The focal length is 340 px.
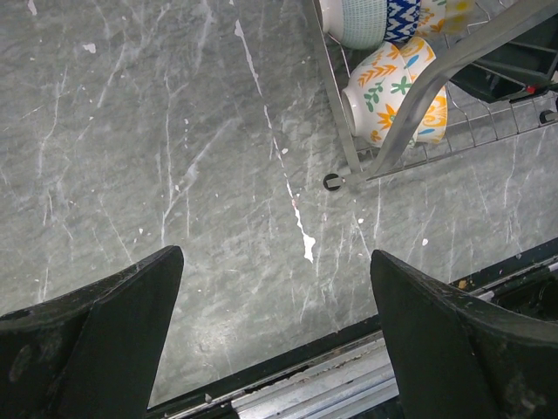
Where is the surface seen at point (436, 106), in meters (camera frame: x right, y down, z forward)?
(0.159, -0.106, 0.340)

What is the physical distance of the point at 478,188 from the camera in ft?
1.69

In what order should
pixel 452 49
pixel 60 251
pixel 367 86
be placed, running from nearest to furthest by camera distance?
pixel 452 49 < pixel 367 86 < pixel 60 251

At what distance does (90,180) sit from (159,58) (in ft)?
0.55

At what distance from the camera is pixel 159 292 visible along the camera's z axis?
123 millimetres

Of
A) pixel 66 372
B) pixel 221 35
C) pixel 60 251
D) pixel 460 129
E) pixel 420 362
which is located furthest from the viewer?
pixel 460 129

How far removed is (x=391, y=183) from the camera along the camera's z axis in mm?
484

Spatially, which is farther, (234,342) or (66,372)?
(234,342)

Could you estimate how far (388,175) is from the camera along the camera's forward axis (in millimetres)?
483

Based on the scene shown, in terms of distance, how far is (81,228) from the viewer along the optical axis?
397mm

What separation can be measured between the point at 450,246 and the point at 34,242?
549 millimetres

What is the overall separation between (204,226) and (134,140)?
0.13 m

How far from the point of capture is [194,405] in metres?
0.43

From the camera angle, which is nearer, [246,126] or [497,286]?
[246,126]

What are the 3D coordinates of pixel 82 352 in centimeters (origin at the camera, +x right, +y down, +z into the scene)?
(-4.4, 3.2, 7.6)

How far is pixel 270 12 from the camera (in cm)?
44.4

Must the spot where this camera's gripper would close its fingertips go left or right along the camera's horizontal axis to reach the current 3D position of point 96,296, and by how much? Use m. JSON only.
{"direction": "left", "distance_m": 0.050}

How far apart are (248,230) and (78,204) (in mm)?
204

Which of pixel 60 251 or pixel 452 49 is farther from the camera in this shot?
pixel 60 251

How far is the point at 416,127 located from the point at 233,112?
0.24 m

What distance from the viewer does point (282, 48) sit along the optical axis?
44.7cm

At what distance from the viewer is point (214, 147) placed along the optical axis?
0.43 meters

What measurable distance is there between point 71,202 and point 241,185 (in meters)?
0.20

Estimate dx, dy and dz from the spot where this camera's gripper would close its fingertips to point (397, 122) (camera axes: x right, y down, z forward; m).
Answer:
(0.090, -0.087, 0.112)

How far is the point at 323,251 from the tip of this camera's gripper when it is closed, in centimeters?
32.1

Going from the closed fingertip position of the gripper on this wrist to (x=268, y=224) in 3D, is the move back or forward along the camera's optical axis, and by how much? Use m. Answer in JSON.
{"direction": "forward", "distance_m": 0.297}

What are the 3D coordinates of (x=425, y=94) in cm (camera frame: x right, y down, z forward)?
(10.0, -7.9, 23.0)
